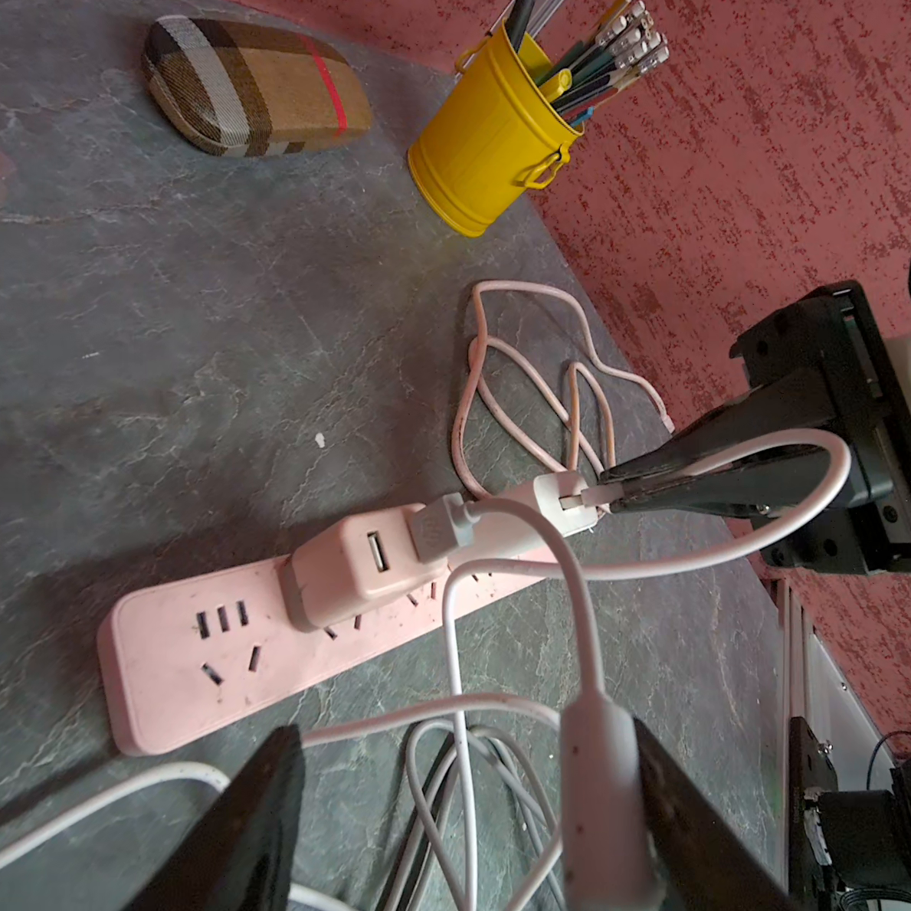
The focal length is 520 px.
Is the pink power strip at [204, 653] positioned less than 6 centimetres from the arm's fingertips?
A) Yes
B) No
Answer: B
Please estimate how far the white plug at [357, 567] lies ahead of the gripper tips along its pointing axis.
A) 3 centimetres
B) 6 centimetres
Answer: B
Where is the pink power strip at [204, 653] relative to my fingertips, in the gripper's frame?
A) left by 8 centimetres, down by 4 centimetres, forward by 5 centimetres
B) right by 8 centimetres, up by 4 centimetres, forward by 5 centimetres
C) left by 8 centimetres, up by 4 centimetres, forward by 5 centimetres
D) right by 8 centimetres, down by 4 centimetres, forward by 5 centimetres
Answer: A
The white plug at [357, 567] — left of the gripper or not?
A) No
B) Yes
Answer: B
